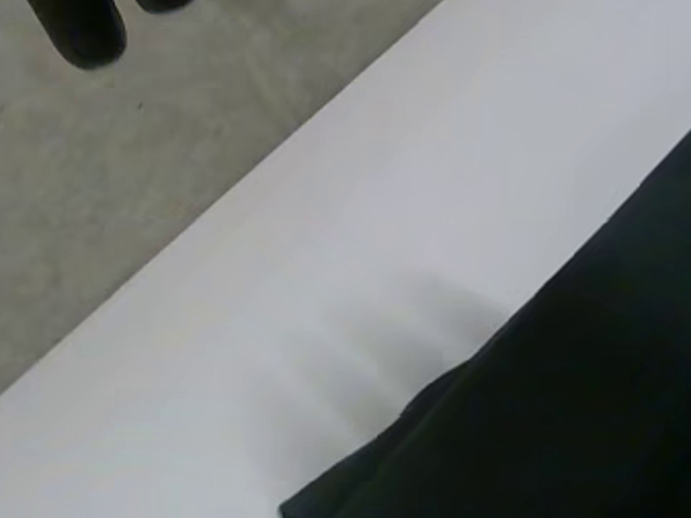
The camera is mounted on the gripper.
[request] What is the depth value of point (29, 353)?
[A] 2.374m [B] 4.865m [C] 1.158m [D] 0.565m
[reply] D
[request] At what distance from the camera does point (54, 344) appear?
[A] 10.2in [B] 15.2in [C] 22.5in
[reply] C
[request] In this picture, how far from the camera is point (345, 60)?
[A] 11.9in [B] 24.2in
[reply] B
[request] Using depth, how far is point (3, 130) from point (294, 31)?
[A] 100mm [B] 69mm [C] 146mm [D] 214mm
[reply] D
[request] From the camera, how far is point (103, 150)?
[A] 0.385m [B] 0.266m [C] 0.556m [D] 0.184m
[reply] C
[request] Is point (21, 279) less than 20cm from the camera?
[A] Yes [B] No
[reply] B
